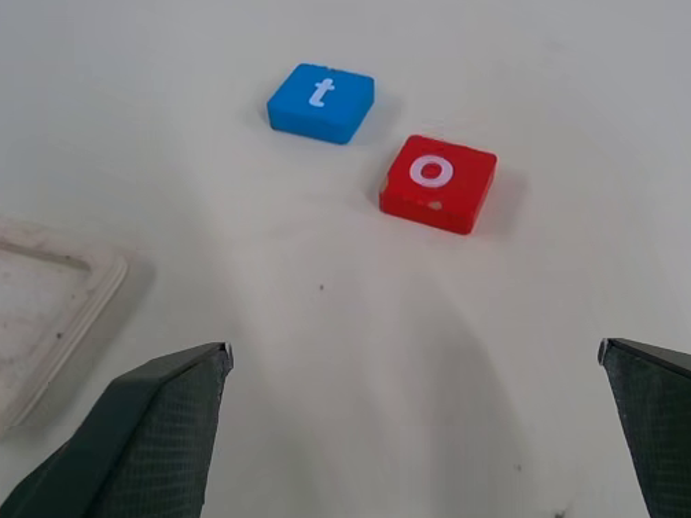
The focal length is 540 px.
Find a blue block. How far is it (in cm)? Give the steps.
Pixel: (322, 103)
Endpoints: (277, 92), (365, 112)
Size in the image = √((365 - 277)² + (112 - 92)²) = 90 px
True size ≈ 3.3 cm
Distance = focal length · true size / size in the image = 540 · 3.3 / 90 = 19.8 cm
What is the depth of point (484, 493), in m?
0.128
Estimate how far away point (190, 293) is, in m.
0.161
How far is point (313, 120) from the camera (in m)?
0.194
